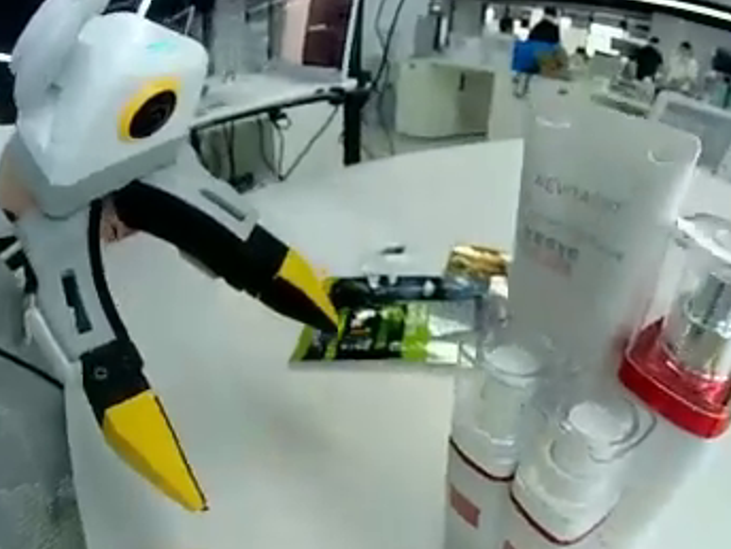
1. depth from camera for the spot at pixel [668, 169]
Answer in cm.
9.2cm
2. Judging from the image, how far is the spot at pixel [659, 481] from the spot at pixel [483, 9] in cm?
554.0cm
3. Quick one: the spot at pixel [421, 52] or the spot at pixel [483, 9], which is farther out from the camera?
the spot at pixel [483, 9]
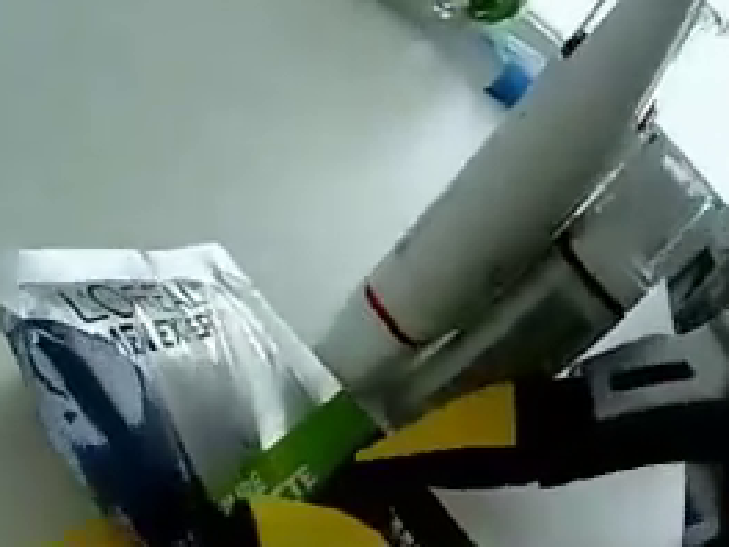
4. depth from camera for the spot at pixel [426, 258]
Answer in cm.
16.0cm
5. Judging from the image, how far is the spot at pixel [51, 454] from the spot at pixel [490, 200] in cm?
12.1cm
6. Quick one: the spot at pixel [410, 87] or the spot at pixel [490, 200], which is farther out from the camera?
the spot at pixel [410, 87]
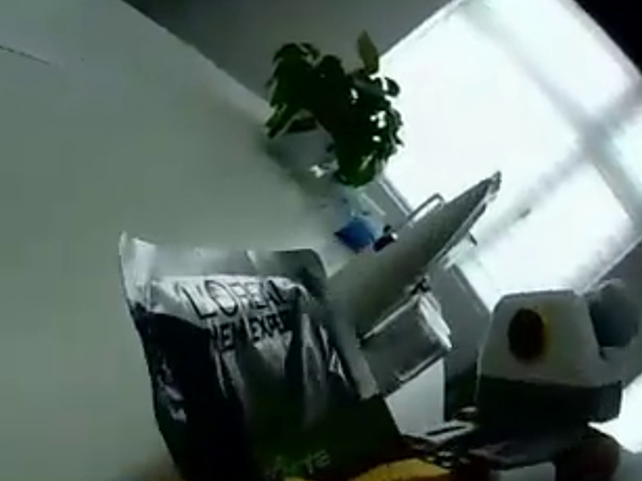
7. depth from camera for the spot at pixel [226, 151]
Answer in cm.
65.1cm
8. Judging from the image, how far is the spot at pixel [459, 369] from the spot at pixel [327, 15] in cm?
219.3cm
